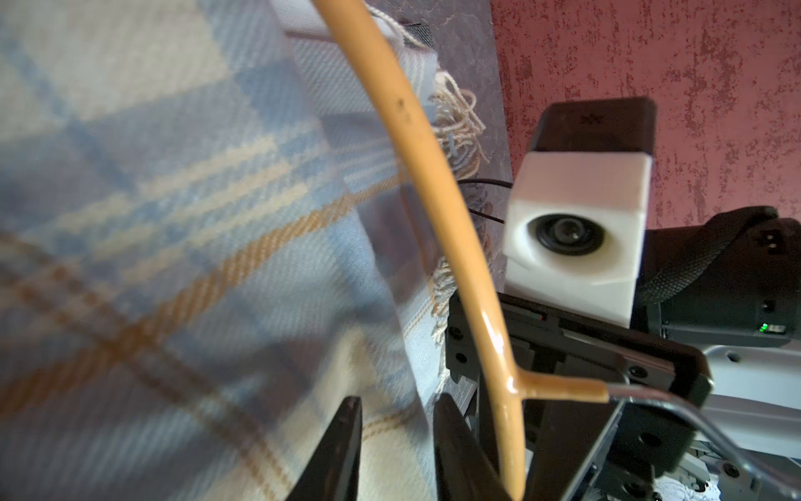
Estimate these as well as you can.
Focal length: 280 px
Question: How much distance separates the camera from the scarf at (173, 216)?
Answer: About 2.5 inches

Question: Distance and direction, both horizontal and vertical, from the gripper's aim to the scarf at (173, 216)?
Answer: 2.0 inches left / 2.6 inches up

